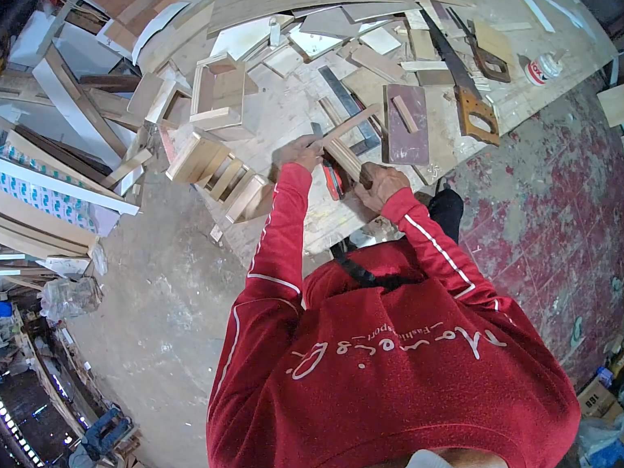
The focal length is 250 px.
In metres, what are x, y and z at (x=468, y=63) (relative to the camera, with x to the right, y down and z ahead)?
(0.413, -0.470, 0.459)

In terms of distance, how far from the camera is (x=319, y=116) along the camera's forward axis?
1.801 ft

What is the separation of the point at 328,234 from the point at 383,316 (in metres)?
0.33

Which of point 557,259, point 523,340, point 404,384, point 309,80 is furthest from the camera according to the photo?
point 557,259

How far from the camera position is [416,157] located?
502 mm

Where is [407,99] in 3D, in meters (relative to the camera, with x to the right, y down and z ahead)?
(0.213, -0.307, 0.480)

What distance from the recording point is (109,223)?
1.55m

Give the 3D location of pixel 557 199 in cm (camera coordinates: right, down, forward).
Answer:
(151.4, -23.8, 96.7)

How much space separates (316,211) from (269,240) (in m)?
0.21

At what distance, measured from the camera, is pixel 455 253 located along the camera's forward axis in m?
0.35

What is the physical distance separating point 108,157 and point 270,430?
217.8cm

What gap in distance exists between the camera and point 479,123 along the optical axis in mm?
494

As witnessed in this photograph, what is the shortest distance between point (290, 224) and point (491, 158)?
3.985ft

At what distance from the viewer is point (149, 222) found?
1.53 meters

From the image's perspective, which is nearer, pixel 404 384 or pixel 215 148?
pixel 404 384

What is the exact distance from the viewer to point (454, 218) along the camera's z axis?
0.67 m

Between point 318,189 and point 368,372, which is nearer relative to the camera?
point 368,372

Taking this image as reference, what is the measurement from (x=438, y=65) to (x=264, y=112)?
0.47 metres

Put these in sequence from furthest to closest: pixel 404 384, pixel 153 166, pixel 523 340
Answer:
pixel 153 166, pixel 523 340, pixel 404 384

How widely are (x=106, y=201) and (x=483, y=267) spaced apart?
8.519 feet

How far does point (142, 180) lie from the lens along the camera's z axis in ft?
4.89

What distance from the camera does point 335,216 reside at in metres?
0.58
